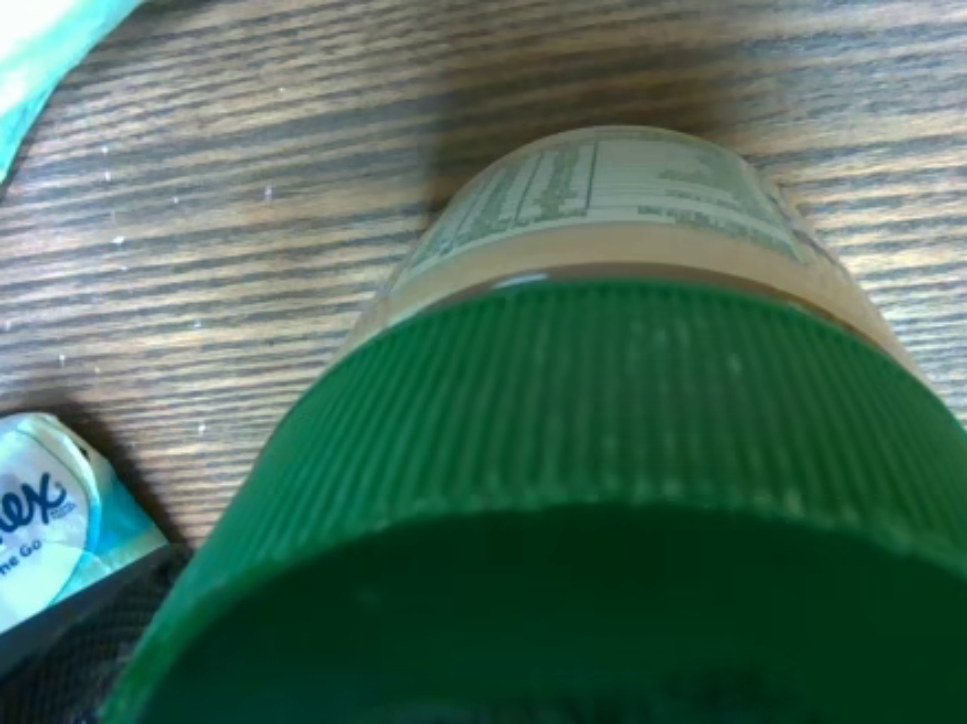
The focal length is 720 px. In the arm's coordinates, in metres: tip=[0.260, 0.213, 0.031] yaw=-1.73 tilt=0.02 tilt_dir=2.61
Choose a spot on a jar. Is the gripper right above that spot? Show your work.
Jar: at (617, 239)
Spot straight below the gripper: (589, 423)
Gap right in the picture ~ 0.003 m
Gap up in the picture ~ 0.053 m
Picture right, in the arm's axes = (cos(yaw), sin(yaw)) = (cos(-1.73), sin(-1.73)) = (-0.159, -0.987)
Picture up, in the arm's axes = (-sin(yaw), cos(yaw)) = (0.987, -0.159)
Move = gap right * picture right + gap up * picture up = 0.003 * (-0.159, -0.987) + 0.053 * (0.987, -0.159) = (0.052, -0.011) m
Target = tip + move = (0.260, 0.213) + (0.052, -0.011) = (0.312, 0.202) m
Length of the move = sqrt(0.052**2 + (-0.011)**2) = 0.053 m
Lined up (within 0.02 m)? 0.053 >= 0.02, so no
